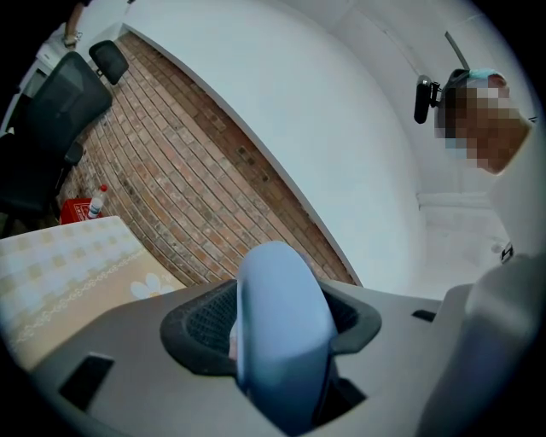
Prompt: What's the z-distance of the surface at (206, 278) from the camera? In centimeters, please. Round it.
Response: 66 centimeters.

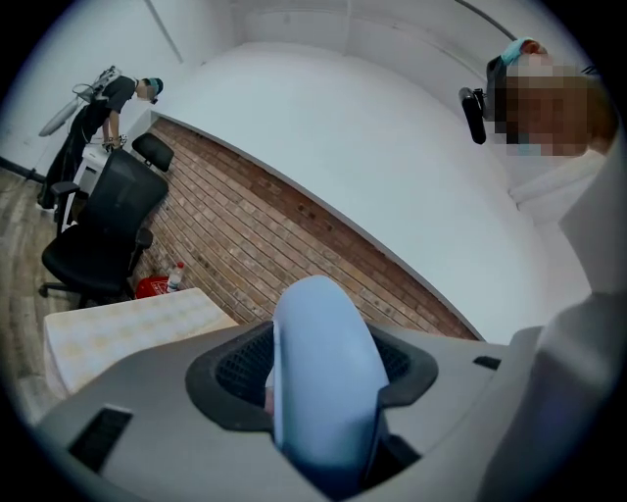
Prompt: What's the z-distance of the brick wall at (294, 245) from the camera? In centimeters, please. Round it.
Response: 82 centimeters.

